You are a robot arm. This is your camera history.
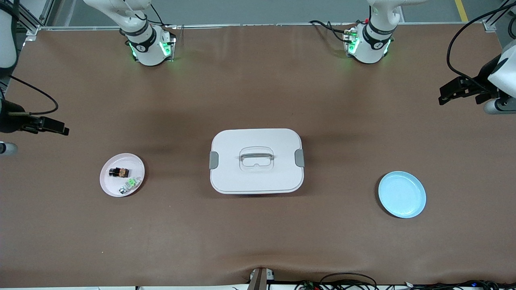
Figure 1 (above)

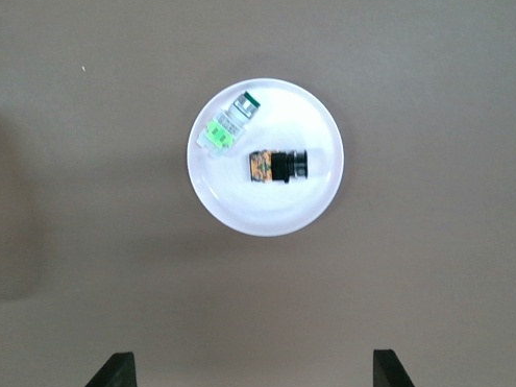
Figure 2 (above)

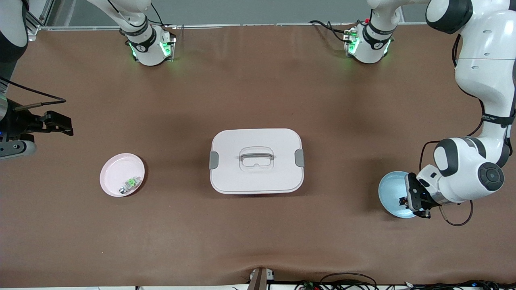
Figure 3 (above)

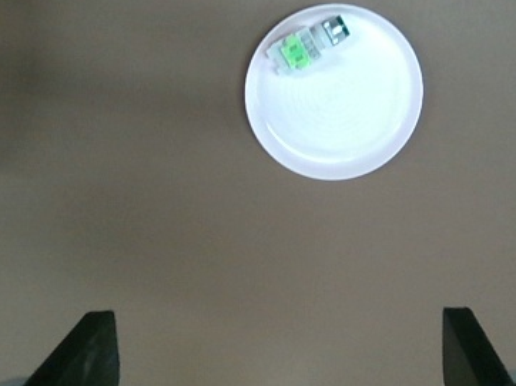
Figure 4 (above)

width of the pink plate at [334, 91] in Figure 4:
7.4in
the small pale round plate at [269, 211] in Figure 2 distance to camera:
20.0in
